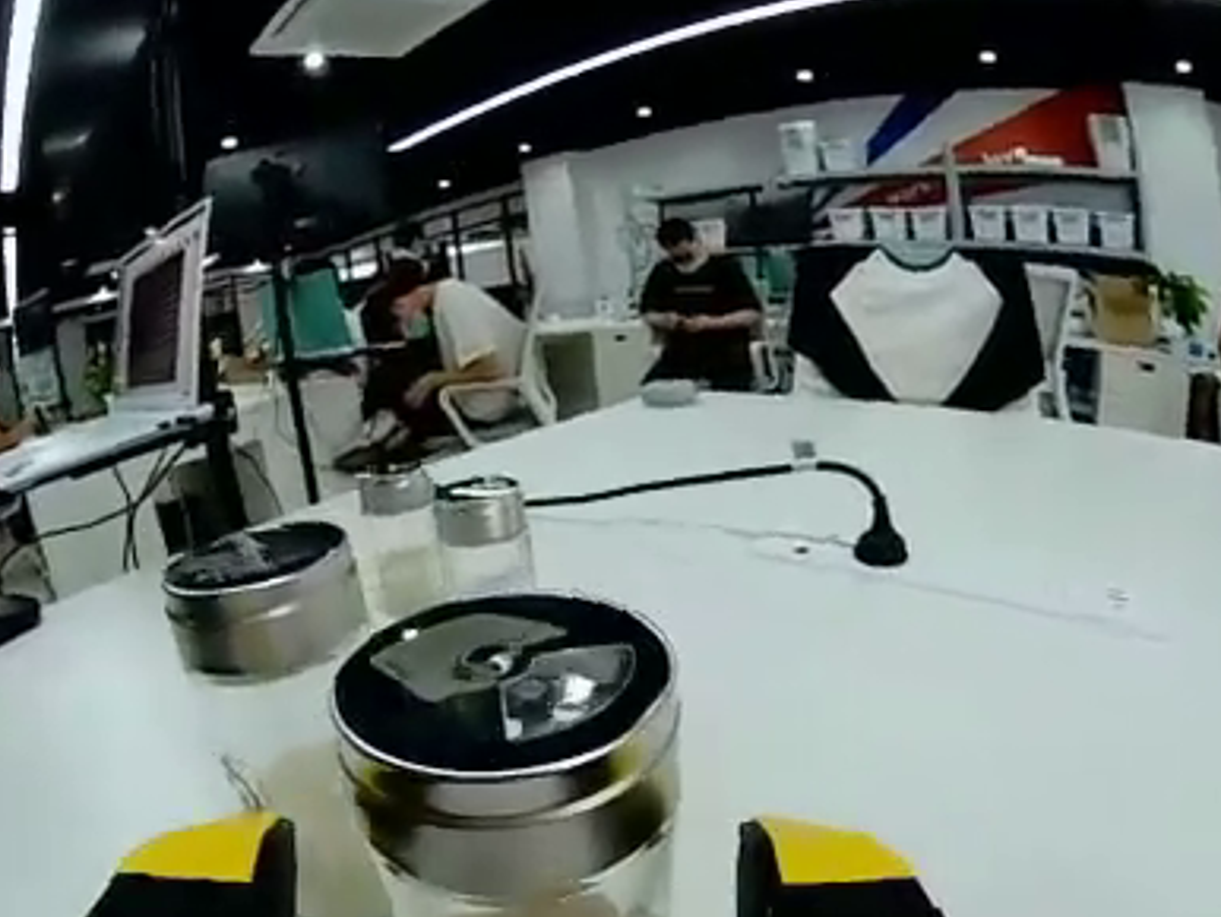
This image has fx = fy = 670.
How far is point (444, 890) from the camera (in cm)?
8.3
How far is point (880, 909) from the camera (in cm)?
6.5
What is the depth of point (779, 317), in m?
3.38
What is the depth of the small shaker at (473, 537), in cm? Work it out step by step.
Physical size ~ 4.1 cm
Endpoints: (442, 542), (526, 530)
Size in pixels = sqrt((526 - 442)**2 + (542 - 530)**2) = 85 px
Depth = focal length * physical size / size in pixels = 670 * 4.1 / 85 = 32.3 cm
